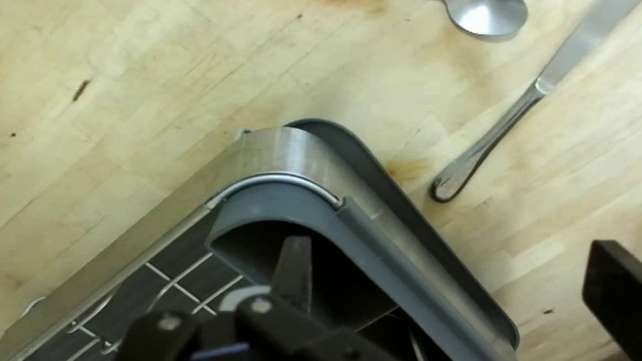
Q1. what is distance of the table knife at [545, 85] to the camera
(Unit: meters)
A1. 0.379

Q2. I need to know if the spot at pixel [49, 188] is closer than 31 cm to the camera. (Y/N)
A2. N.

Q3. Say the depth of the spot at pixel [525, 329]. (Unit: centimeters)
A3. 50.5

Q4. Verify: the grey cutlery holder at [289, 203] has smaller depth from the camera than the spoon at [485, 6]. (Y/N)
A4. Y.

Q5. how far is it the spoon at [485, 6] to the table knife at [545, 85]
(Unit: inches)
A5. 3.1

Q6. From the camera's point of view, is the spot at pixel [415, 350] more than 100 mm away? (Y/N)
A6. Y.

